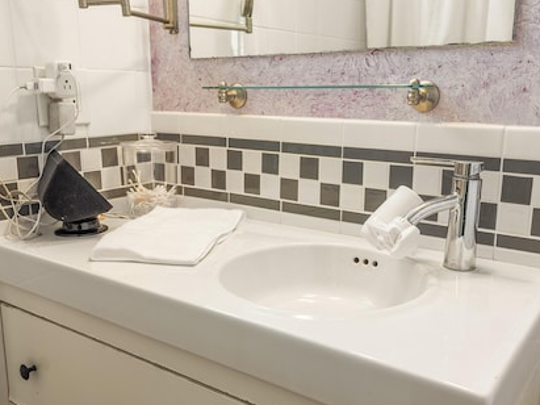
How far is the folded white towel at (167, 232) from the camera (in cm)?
100.8
